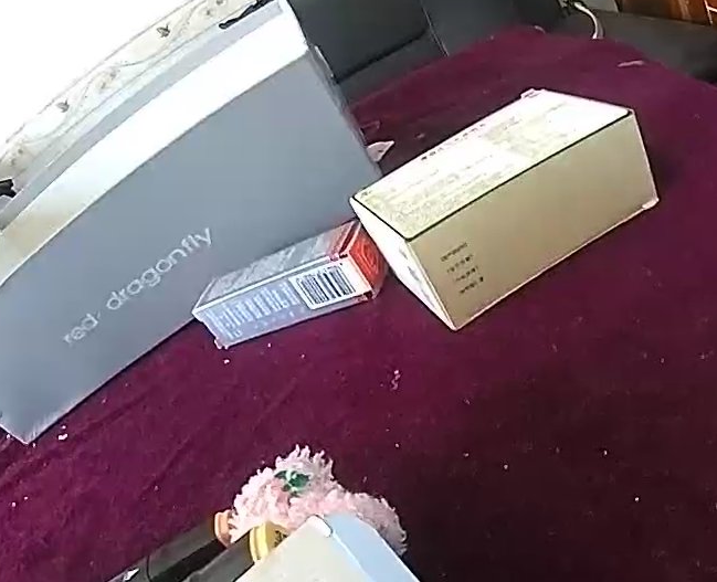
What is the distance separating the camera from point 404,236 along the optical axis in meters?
0.230

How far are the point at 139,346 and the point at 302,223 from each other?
118 millimetres

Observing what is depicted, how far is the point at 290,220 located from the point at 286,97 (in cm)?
6.8

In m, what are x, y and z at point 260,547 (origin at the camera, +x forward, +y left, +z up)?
(0.148, 0.024, -0.057)

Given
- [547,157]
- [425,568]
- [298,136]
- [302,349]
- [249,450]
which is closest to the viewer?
[425,568]

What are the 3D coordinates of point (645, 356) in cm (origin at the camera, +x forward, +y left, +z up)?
(18.7, -8.4, -1.7)

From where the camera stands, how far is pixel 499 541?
0.532 feet

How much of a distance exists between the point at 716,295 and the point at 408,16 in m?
1.304

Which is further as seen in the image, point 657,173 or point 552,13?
point 552,13

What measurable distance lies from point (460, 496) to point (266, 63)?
384mm

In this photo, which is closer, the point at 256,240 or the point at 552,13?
the point at 256,240

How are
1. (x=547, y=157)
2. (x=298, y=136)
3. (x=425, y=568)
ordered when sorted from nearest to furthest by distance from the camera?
(x=425, y=568), (x=547, y=157), (x=298, y=136)

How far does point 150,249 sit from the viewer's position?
351 millimetres

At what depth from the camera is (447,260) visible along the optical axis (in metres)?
0.234

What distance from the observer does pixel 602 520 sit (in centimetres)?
15.1

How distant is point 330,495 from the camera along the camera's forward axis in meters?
0.162

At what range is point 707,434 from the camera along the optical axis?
0.503 feet

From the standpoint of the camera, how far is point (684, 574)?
0.415ft

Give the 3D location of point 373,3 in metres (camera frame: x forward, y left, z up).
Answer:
(1.343, -0.002, 0.606)

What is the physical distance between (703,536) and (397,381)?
12.9 centimetres

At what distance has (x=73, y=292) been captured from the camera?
353 millimetres

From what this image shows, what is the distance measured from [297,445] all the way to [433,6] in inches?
50.98

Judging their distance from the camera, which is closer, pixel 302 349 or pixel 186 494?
pixel 186 494
